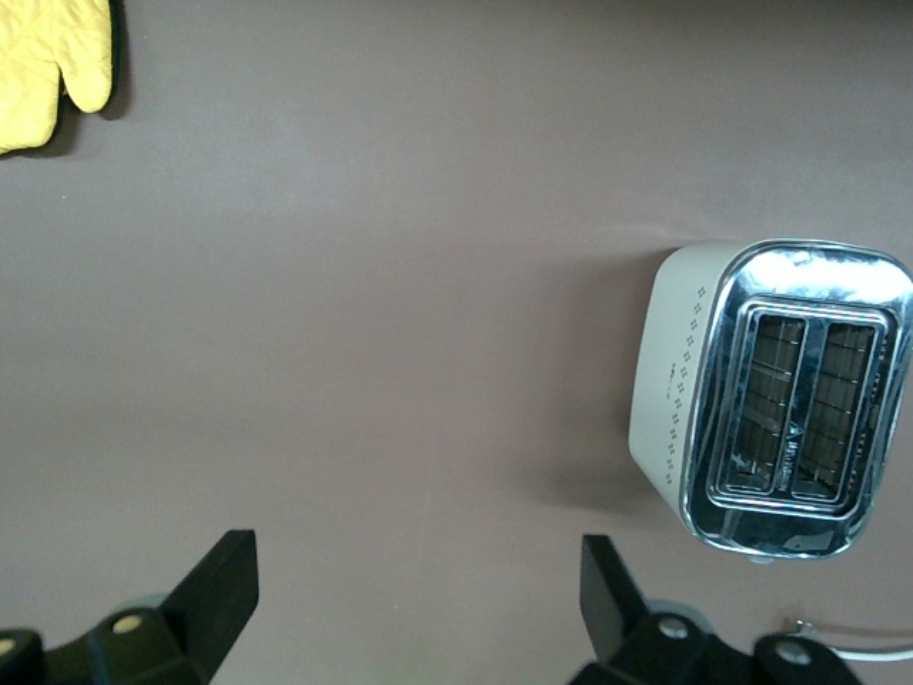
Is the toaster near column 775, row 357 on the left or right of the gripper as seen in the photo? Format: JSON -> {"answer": "right"}
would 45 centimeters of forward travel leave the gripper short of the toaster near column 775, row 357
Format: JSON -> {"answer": false}
